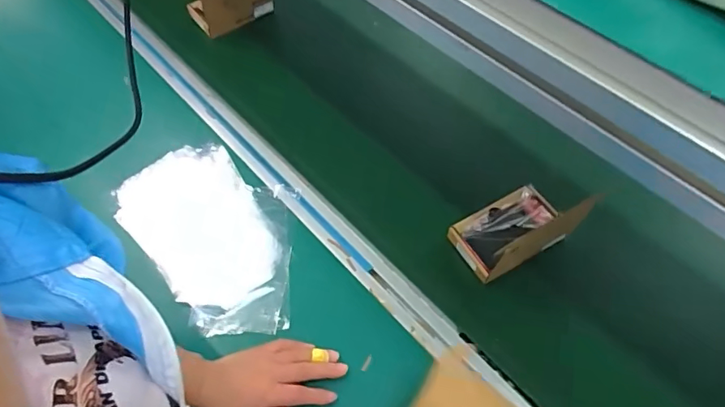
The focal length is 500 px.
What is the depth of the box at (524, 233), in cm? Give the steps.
Endpoints: (470, 268), (601, 194)
True size ≈ 18.1 cm
Size in pixels = √((601 − 470)² + (268 − 194)²) = 150 px
Depth = focal length × true size ÷ size in pixels = 500 × 18.1 ÷ 150 = 60.3 cm
